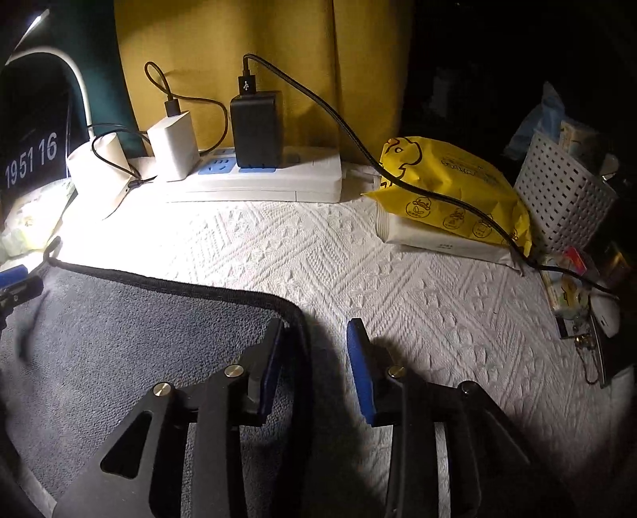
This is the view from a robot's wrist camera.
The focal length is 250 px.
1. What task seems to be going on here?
Probably handling or folding the grey cloth
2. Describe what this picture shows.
A lamplit table with a white textured cover holds a grey cloth with black edging, a power strip with chargers, a yellow packet and a white basket, with black gripper jaws in the foreground.
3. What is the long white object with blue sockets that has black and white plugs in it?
A power strip
4. Depth to the white embossed cloth at x=319, y=255, please.
Somewhere near 6.9 inches.
5. Now determine: pixel x=363, y=199 or pixel x=256, y=127, which is farther from the camera?
Pixel x=363, y=199 is the farther one.
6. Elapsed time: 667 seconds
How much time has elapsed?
667 seconds have elapsed.
7. closer to camera: pixel x=353, y=431 or pixel x=400, y=334?
Closer: pixel x=353, y=431
